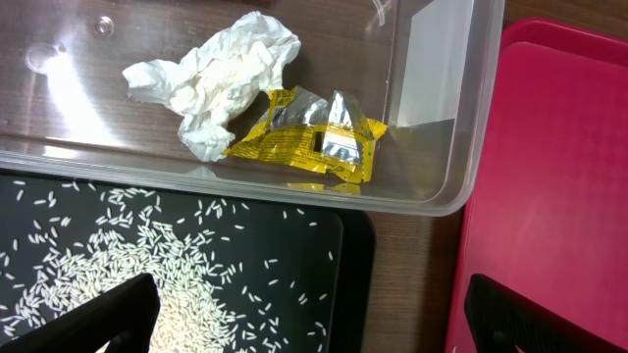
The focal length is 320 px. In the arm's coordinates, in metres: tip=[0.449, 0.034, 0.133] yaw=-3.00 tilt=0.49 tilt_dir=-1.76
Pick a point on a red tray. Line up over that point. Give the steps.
Red tray: pixel (544, 241)
Going straight down, the gripper lands at: (280, 225)
Error right in the image: about 0.232 m
Error up in the image: about -0.020 m
Image right, in the arm's axes = (cos(yaw), sin(yaw)) = (cos(-3.00), sin(-3.00)) = (-0.990, -0.141)
Image up, in the arm's axes = (-sin(yaw), cos(yaw)) = (0.141, -0.990)
Move = error right * image right + error up * image up = 0.232 * (-0.990, -0.141) + (-0.020) * (0.141, -0.990) = (-0.233, -0.013) m
Goal = tip + move = (0.449, 0.034) + (-0.233, -0.013) = (0.216, 0.021) m
Distance to move = sqrt((-0.233)^2 + (-0.013)^2) = 0.233 m
Lined up to begin with (within 0.02 m)? 0.233 >= 0.02, so no
